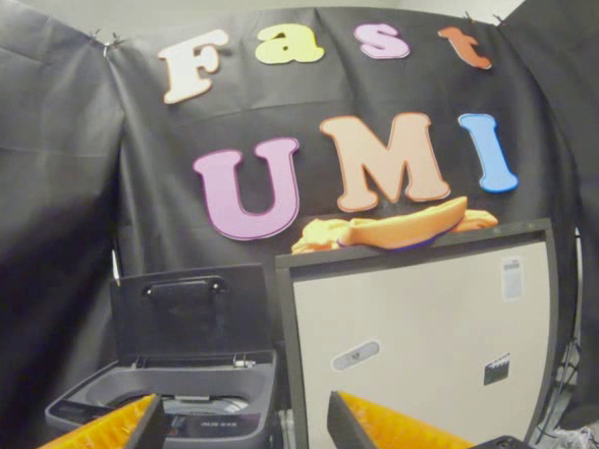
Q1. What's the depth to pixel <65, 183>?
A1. 646 mm.

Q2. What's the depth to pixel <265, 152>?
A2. 909 mm.

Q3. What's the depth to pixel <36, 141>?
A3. 573 mm.

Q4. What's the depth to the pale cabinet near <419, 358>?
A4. 339 mm.

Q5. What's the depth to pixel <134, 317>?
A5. 614 mm.

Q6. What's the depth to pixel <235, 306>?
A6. 633 mm.

